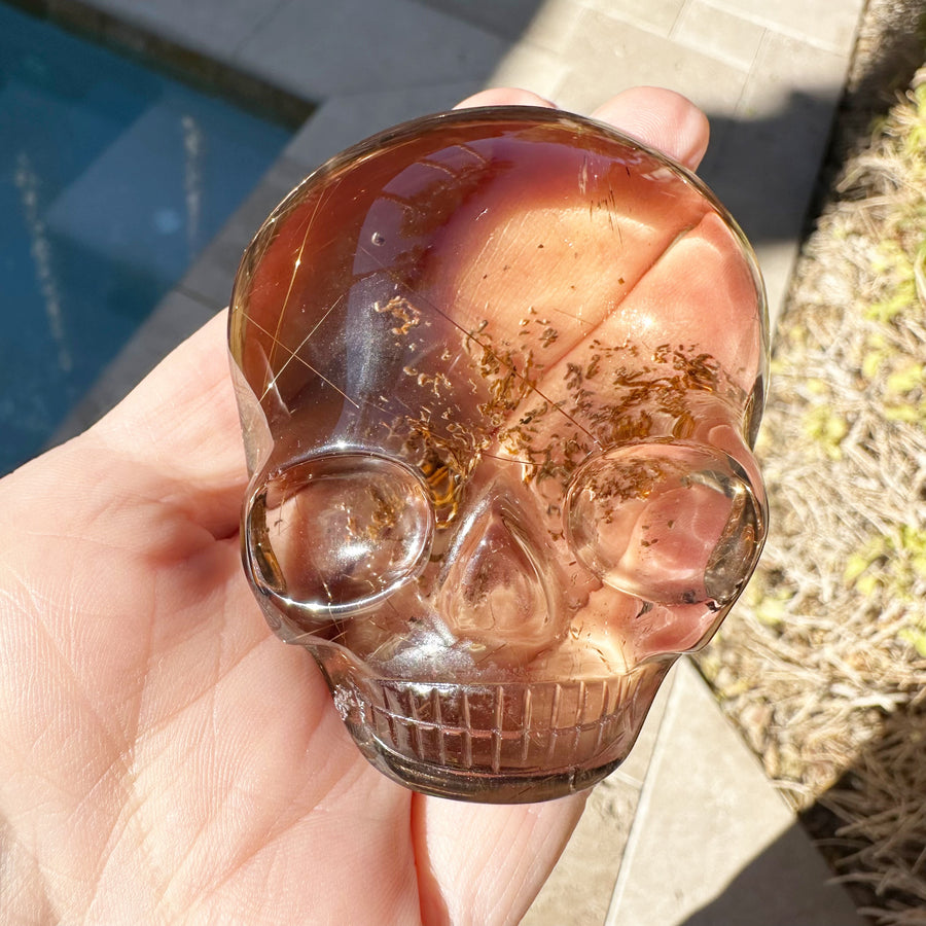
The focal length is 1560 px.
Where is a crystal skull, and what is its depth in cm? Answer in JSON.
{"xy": [497, 441], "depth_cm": 16.4}
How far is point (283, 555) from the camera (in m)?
0.163
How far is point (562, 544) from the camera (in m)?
0.164
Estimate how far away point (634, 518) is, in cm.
16.2
